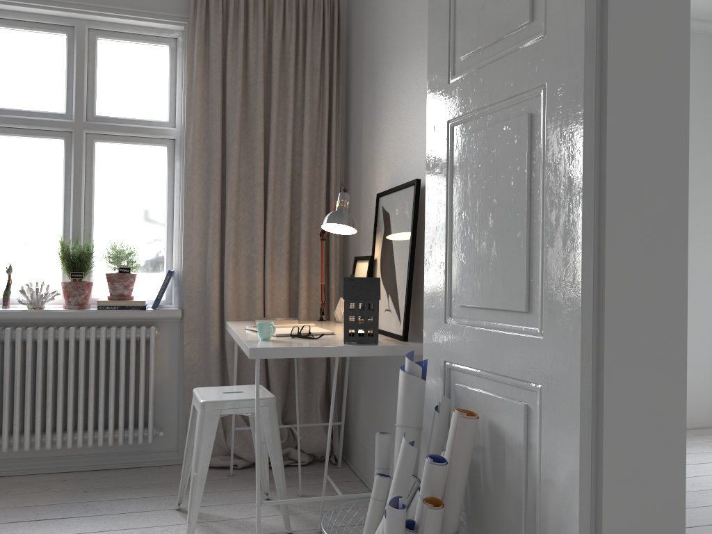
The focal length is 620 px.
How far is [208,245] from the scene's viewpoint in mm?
3239

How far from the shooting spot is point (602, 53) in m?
1.39

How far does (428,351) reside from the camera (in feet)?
6.31

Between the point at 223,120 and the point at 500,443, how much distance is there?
7.86 feet

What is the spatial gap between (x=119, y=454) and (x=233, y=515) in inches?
37.2

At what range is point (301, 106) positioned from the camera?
11.2 feet

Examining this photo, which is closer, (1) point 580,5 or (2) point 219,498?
(1) point 580,5

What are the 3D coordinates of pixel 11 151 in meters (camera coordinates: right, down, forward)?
(-1.79, -0.59, 3.20)

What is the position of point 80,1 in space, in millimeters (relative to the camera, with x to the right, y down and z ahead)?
(-1413, -1348, 3160)

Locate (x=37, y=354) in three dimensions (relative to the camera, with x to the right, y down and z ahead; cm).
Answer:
(-155, 43, 300)

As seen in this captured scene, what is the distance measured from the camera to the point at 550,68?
4.78 ft

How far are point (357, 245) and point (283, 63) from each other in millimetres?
1095

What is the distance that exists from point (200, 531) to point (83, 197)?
1.82m

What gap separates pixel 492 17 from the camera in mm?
1661

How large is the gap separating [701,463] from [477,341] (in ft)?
8.30

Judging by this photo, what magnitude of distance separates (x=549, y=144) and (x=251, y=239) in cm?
211

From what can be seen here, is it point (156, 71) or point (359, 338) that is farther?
point (156, 71)

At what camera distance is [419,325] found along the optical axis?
2.41 m

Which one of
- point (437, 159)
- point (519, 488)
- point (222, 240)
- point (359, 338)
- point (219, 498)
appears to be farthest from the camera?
point (222, 240)

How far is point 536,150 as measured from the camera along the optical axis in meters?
1.51

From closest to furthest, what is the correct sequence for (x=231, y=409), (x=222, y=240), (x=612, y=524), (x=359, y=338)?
1. (x=612, y=524)
2. (x=359, y=338)
3. (x=231, y=409)
4. (x=222, y=240)

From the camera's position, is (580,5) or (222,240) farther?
(222,240)

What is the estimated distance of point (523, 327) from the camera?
1.53 meters
